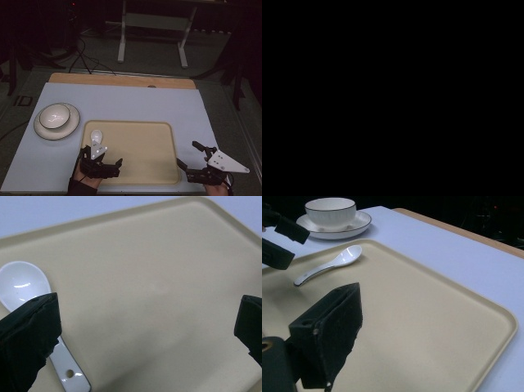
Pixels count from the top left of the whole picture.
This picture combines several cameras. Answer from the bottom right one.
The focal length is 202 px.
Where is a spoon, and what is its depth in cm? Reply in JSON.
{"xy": [336, 260], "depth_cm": 38.5}
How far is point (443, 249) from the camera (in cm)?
47.9
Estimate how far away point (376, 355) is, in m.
0.235
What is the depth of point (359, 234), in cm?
51.2
